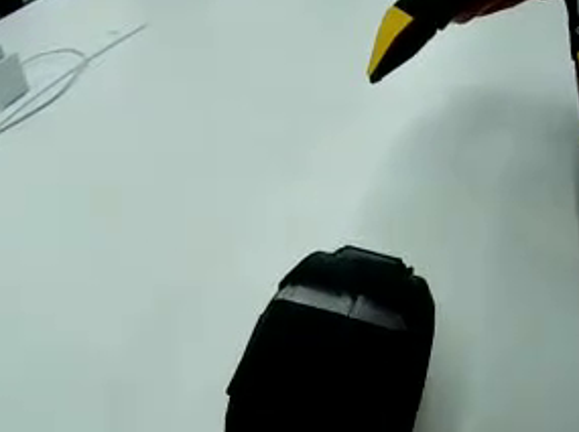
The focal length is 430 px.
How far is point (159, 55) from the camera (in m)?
0.396
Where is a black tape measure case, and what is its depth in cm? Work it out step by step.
Position in the image: (324, 392)
Opposite edges: (241, 362), (413, 419)
Size in the image = sqrt((413 - 241)**2 + (419 - 362)**2) = 181 px
Real size ~ 4.1 cm
Distance from the camera = focal length * real size / size in the image = 430 * 4.1 / 181 = 9.7 cm
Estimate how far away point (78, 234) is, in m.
0.227
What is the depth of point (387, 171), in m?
0.269
